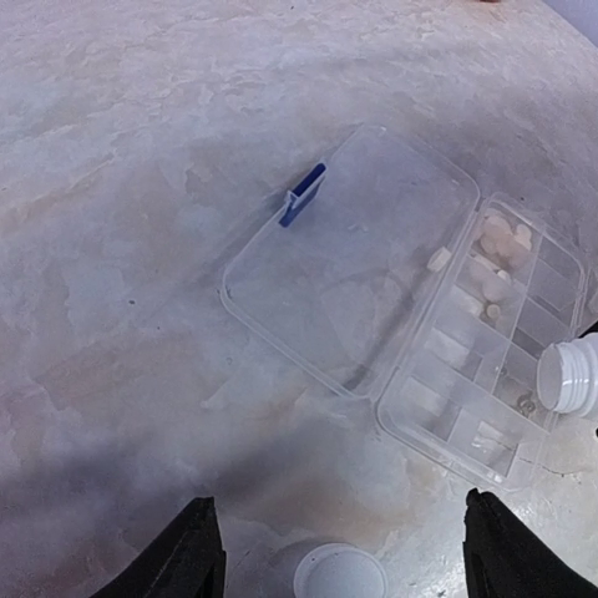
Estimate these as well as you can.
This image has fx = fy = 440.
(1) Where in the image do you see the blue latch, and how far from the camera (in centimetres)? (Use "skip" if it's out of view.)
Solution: column 303, row 194, 18 centimeters
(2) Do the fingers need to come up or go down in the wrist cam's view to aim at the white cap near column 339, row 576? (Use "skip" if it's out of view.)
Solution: down
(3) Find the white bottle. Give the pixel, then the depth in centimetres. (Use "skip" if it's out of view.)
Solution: column 592, row 376, 13 centimeters
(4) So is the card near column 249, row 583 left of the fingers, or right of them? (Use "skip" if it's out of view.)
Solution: skip
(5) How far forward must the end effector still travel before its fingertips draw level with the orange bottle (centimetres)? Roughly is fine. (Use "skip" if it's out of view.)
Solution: skip
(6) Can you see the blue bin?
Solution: no
